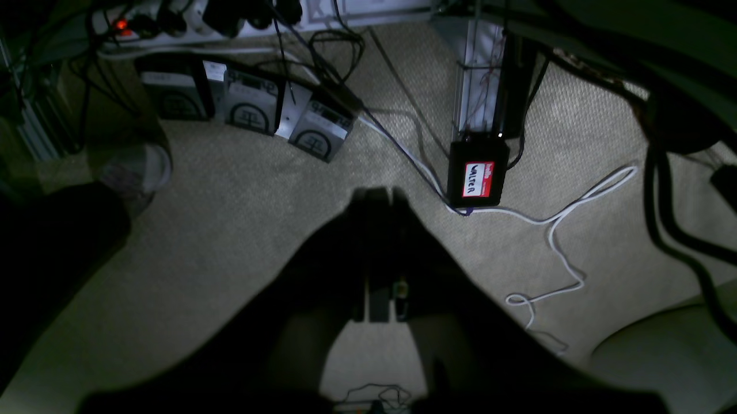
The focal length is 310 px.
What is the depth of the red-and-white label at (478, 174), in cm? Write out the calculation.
Real span ≈ 6.8 cm
Endpoints: (476, 197), (480, 161)
Span in pixels = √((480 - 476)² + (197 - 161)²) = 36 px
Distance from the camera = focal length · real span / span in pixels = 310 · 6.8 / 36 = 58.6 cm
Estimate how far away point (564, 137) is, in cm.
60.5
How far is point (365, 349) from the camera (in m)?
0.92
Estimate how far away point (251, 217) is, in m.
0.70
